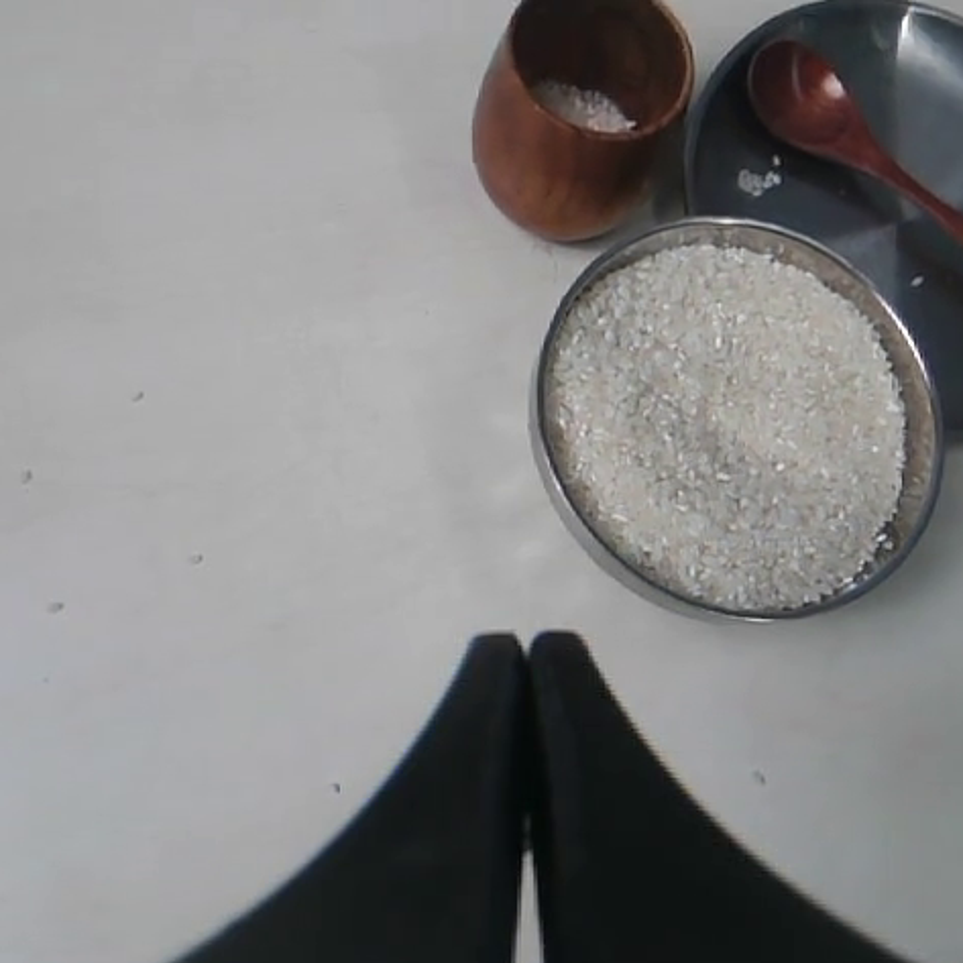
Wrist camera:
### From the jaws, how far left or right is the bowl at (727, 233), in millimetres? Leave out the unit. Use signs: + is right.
73

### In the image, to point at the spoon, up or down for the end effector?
up

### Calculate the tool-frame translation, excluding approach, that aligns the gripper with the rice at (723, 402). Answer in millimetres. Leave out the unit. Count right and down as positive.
(69, 34)

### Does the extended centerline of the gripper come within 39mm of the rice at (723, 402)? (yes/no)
no

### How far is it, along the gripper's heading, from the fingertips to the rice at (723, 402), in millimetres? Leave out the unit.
223

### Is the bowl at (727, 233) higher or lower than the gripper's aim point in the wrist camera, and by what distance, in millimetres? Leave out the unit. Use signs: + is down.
-18

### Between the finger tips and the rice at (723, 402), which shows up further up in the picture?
the rice at (723, 402)

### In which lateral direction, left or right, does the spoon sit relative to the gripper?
right

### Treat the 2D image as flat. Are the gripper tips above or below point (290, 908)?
above

